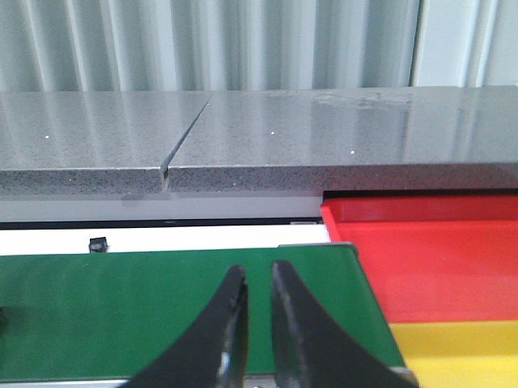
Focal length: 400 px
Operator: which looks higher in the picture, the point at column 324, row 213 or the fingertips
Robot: the point at column 324, row 213
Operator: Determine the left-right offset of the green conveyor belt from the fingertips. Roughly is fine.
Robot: left by 13cm
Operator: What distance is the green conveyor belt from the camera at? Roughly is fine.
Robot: 31cm
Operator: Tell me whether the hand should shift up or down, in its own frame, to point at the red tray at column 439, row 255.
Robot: down
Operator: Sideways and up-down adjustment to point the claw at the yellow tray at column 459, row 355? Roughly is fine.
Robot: right by 17cm, down by 18cm
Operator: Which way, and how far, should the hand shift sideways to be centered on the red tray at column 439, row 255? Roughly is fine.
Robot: right by 22cm
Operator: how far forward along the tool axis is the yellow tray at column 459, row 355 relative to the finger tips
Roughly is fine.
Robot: 17cm
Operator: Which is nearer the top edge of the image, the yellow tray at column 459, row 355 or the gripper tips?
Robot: the gripper tips
